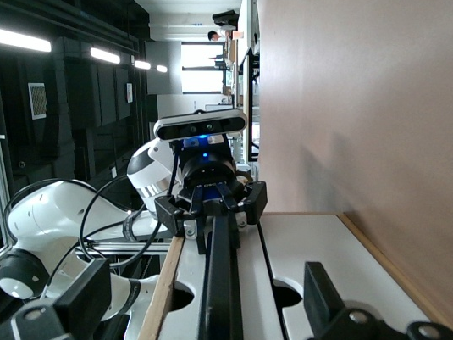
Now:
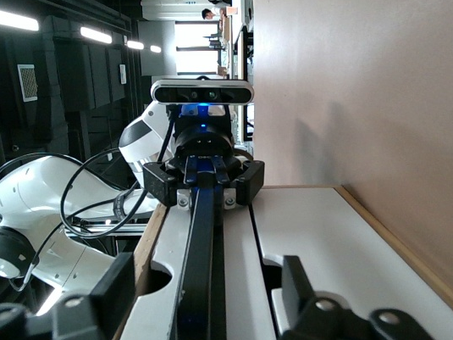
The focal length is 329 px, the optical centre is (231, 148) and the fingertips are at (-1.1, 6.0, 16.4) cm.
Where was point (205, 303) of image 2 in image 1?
[228, 318]
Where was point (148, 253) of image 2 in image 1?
[173, 274]
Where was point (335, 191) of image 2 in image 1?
[338, 218]
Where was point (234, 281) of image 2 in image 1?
[248, 300]
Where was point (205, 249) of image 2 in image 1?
[226, 272]
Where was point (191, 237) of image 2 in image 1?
[213, 261]
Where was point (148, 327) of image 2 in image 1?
[177, 339]
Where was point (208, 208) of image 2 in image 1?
[224, 233]
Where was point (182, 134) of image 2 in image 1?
[187, 165]
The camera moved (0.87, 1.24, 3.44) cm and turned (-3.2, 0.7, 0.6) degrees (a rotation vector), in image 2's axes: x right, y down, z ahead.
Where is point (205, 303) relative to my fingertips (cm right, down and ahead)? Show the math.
Same point in image 1: (228, 318)
Lens distortion: small
With the camera's turn undone = (228, 318) rotated by (3.2, -0.7, -0.6) degrees = (226, 295)
Parallax in x = 226 - 205 = 21 px
Pixels from centre = 226 - 231 = -5 px
Depth = (focal length * move right - pixels from centre * move ahead) / parallax = (329 * 0.87 - (-5) * 3.44) / 21 = (286.23 - (-17.2)) / 21 = 303.43 / 21 = 14.4 cm
Right of the camera = (x - centre x) * depth / focal length = (205 - 231) * 14.4 / 329 = -1.1 cm
Down from the camera = (y - centre y) * depth / focal length = (303 - 148) * 14.4 / 329 = 6.8 cm
Offset = (right, down, depth) - fingertips = (-1.1, 6.8, 14.4) - (-1.1, 6.0, 16.4) = (0.0, 0.8, -2.0) cm
If I closed now, would that point be between the fingertips? yes
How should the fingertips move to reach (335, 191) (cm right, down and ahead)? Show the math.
Same point in image 1: (338, 218)
Lens distortion: small
With the camera's turn undone = (338, 218) rotated by (3.2, -0.7, -0.6) degrees = (333, 198)
Parallax in y = 198 - 191 = 7 px, too small to triangulate
Estimated depth: about 36.5 cm
Right of the camera = (x - centre x) * depth / focal length = (335 - 231) * 36.5 / 329 = 11.5 cm
Down from the camera = (y - centre y) * depth / focal length = (191 - 148) * 36.5 / 329 = 4.8 cm
Offset = (right, down, depth) - fingertips = (11.5, 4.8, 36.5) - (-1.1, 6.0, 16.4) = (12.6, -1.2, 20.1) cm
If I closed now, would that point be between the fingertips? no
